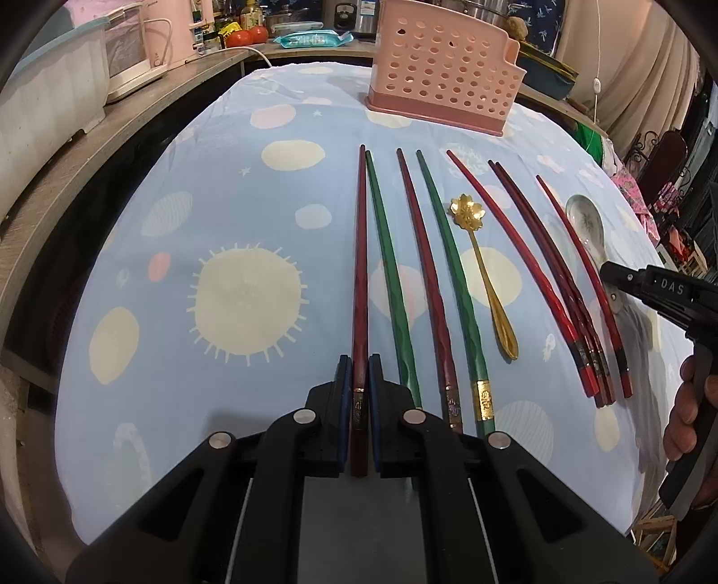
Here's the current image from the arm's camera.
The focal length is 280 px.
| real distance pixel 442,145 to pixel 172,431 | 30.8 centimetres. |
| distance from camera to pixel 157,347 | 11.6 centimetres. |
| est. distance pixel 450,285 to pixel 490,97 | 27.1 centimetres. |
